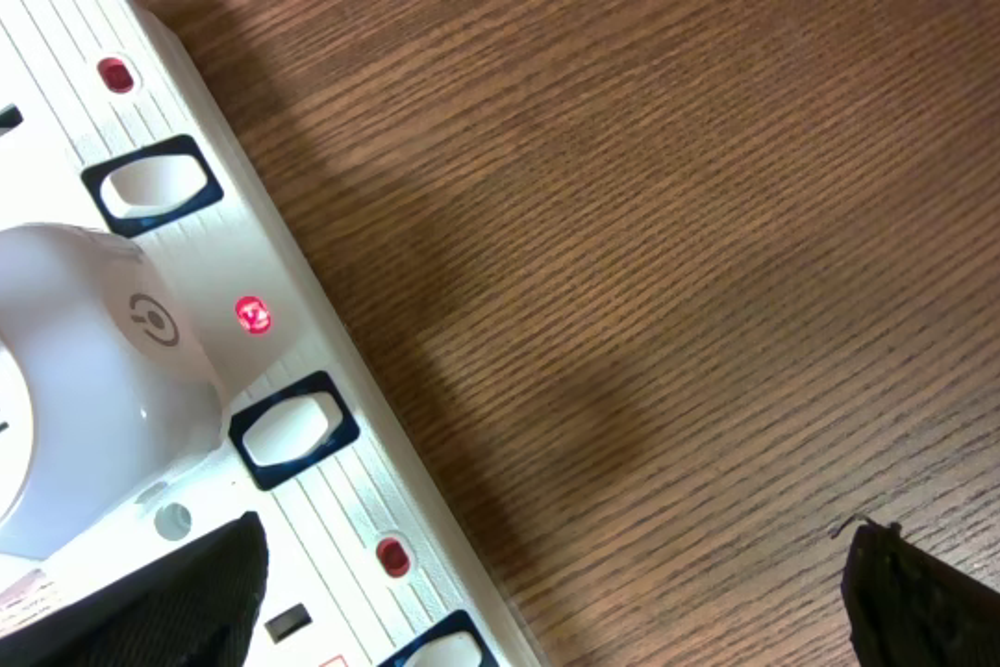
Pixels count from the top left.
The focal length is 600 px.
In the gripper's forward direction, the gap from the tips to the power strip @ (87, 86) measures 5.2 cm.
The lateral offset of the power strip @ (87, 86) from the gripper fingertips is 9.1 cm left.
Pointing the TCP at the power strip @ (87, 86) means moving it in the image up.
